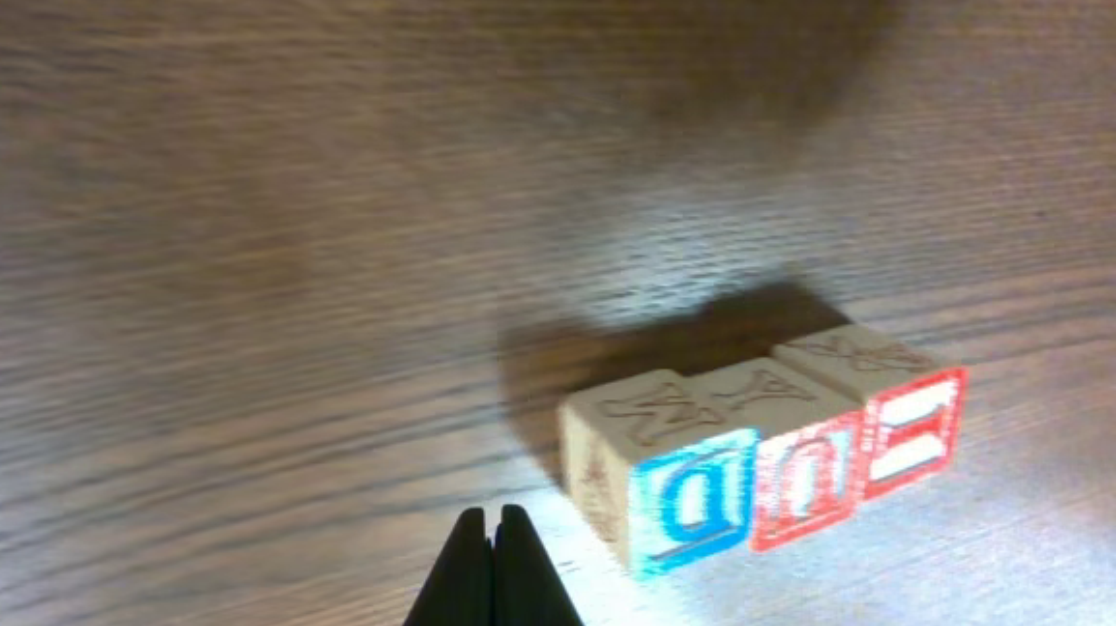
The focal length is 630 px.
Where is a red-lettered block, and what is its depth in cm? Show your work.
Location: (908, 385)
Edges: (846, 326), (938, 469)
Size in the image = sqrt((938 - 846)^2 + (469 - 326)^2) = 170 px
True size ≈ 4.1 cm
Distance = focal length * true size / size in the image = 630 * 4.1 / 170 = 15.2 cm
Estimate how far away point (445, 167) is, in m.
0.119
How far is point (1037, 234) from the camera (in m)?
0.189
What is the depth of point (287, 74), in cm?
10.5
